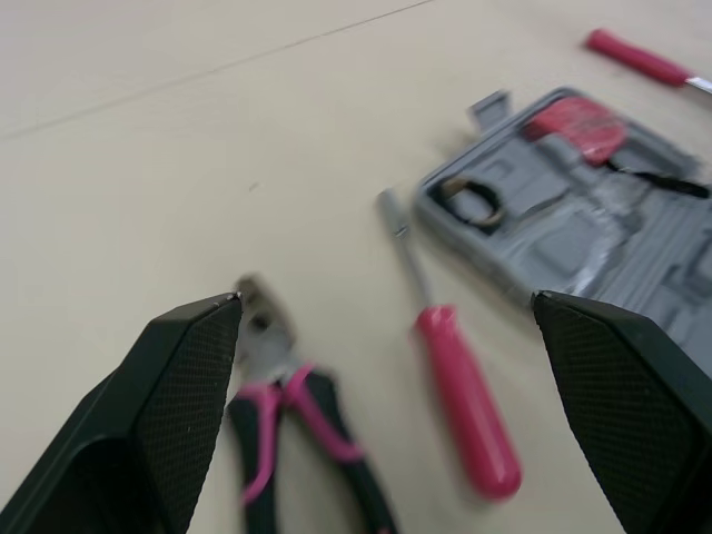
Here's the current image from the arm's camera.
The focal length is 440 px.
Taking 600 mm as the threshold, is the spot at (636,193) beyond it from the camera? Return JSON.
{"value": false}
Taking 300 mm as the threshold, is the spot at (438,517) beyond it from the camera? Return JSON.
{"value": false}
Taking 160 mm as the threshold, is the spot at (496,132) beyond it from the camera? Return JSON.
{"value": true}
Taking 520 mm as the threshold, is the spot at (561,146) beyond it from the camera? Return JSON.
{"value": false}
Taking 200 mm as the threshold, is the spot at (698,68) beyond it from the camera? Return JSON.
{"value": true}
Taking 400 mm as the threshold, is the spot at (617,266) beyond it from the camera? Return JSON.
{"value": false}
